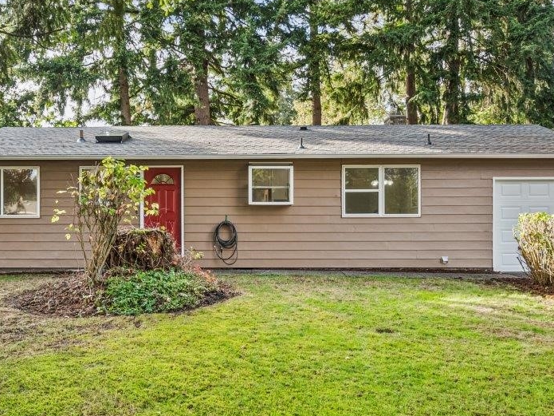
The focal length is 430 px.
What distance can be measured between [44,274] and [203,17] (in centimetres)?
935

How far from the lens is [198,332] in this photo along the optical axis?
4.03m

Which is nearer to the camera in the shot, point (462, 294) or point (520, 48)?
point (462, 294)

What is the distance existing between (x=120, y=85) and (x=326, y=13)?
692 cm

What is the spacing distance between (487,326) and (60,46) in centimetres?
514

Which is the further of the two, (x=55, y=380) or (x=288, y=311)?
(x=288, y=311)

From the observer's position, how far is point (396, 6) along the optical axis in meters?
13.6

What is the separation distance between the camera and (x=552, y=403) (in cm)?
269

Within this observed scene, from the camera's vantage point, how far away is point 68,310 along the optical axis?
4.77 meters

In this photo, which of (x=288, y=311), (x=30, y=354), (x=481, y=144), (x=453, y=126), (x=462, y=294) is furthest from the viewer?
(x=453, y=126)

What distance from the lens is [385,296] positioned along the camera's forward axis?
5.83 meters

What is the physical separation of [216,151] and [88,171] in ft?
9.59

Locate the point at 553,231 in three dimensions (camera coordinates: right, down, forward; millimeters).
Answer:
(3754, 330, 6150)

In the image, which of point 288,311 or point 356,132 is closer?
point 288,311

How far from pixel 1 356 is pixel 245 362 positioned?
1968mm

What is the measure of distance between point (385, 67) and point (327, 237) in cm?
777

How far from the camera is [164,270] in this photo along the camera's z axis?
19.1 ft

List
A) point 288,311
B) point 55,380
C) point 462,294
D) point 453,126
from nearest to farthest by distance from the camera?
1. point 55,380
2. point 288,311
3. point 462,294
4. point 453,126

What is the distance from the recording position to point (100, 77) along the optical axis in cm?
1327

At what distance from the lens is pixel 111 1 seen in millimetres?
4064

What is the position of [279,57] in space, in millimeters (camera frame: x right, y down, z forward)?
(25, -4646, 13713)

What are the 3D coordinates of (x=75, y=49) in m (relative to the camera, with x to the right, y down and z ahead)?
(-2.32, -1.80, 4.89)

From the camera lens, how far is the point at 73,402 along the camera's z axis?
99.0 inches
